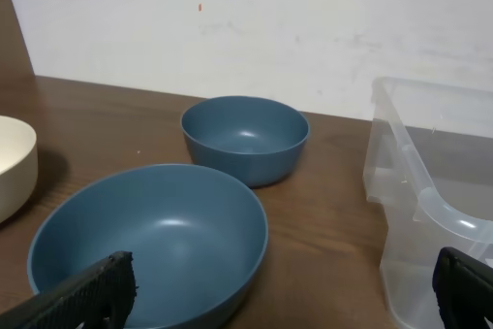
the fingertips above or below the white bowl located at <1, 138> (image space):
below
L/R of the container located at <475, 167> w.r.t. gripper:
right
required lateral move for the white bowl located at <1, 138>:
left
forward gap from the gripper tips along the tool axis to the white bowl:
250 millimetres
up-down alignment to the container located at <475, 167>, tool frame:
136 millimetres down
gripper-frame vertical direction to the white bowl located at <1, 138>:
down
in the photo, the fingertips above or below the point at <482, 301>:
above
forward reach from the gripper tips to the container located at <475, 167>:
315 millimetres
